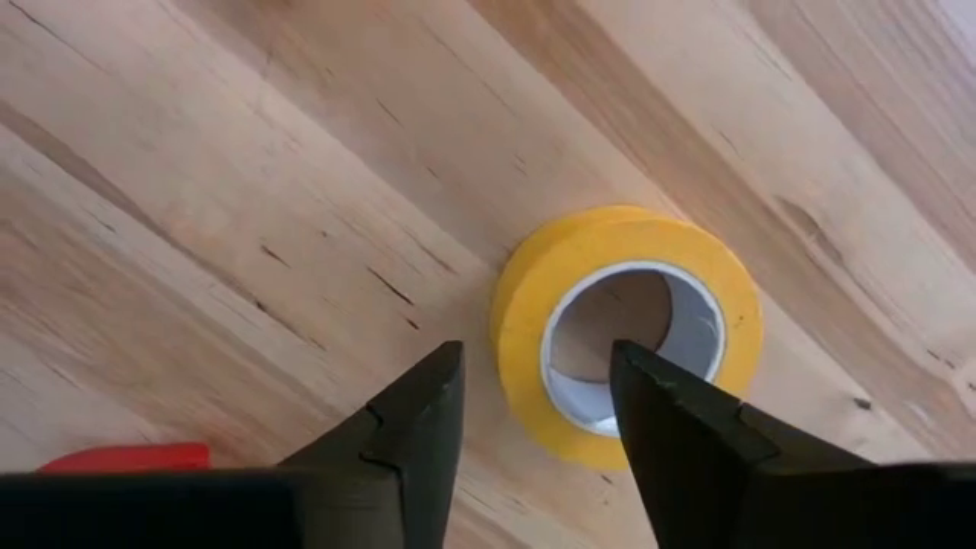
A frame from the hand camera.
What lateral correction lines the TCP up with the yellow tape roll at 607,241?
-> 15 mm right
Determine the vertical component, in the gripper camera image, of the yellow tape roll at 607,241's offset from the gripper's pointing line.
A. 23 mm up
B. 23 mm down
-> A
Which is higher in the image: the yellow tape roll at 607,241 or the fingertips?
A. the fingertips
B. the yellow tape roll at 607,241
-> B
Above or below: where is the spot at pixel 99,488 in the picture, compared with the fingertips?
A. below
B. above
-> A
